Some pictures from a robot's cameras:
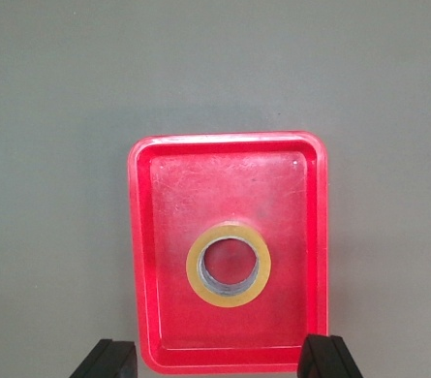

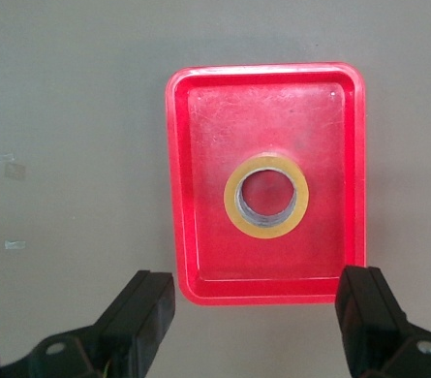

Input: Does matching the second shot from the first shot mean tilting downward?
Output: Yes
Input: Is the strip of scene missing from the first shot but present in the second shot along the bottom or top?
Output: Bottom
